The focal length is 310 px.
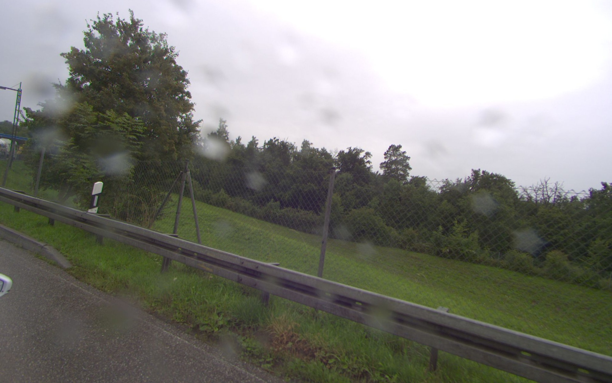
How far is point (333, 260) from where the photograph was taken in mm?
34365

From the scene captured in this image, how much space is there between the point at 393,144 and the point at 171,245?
5252 cm

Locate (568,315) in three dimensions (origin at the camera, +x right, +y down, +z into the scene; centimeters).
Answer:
(2320, 986, 2793)

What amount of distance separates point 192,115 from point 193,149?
2083mm

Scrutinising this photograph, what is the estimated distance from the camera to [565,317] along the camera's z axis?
27.7 metres

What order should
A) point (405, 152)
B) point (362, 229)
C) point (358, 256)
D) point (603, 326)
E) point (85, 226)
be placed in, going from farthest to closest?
point (405, 152) → point (362, 229) → point (358, 256) → point (603, 326) → point (85, 226)

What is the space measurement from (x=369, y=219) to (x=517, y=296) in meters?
18.5

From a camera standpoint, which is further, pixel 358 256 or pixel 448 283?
pixel 358 256

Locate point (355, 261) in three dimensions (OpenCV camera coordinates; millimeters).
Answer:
(5503, 6675, 35669)

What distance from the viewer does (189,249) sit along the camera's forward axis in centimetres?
3597

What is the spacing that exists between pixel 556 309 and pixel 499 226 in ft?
81.8

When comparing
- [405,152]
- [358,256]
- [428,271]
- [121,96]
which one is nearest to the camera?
[121,96]

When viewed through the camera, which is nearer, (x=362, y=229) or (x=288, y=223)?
(x=362, y=229)

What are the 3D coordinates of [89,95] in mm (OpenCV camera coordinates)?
(-9174, -4218, 13224)

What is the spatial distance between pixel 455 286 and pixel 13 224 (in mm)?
34897

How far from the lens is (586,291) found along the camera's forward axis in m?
30.2

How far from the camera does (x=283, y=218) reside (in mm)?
52135

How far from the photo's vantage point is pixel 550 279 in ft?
107

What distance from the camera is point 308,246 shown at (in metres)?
38.9

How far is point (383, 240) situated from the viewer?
42455mm

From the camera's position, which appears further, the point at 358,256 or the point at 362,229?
the point at 362,229

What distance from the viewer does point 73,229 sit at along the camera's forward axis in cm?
675

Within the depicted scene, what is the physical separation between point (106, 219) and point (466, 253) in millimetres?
38413
